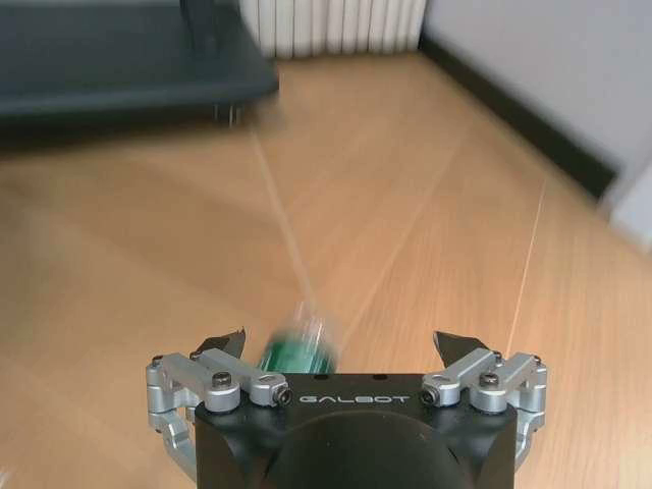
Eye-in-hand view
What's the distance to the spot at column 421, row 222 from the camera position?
19.8 inches
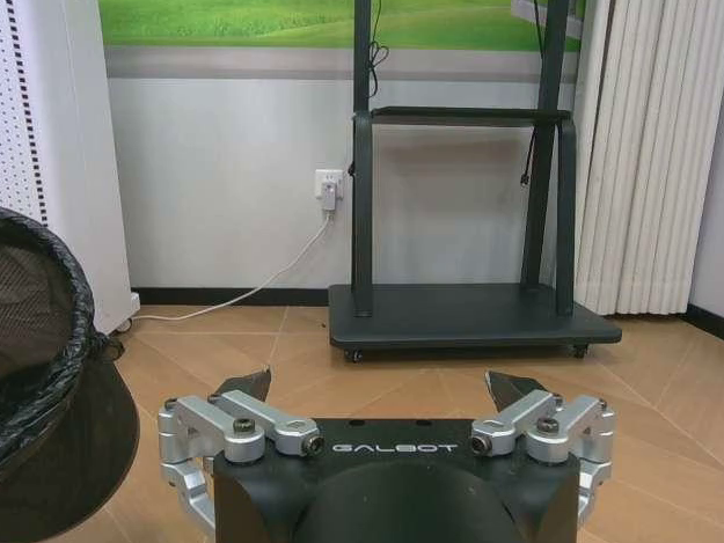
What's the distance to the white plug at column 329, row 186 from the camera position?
53.1 inches
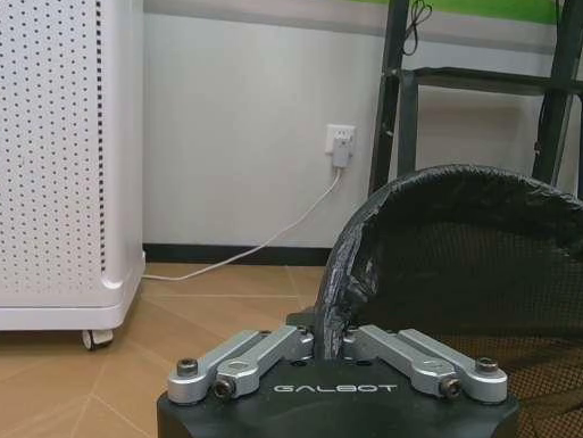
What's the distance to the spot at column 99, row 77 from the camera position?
27.9 inches
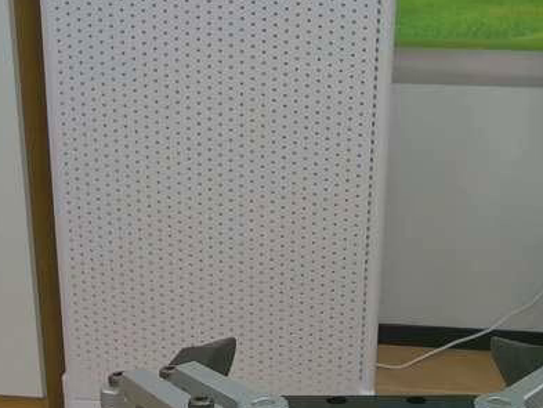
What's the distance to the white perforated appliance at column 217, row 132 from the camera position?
34.4 inches
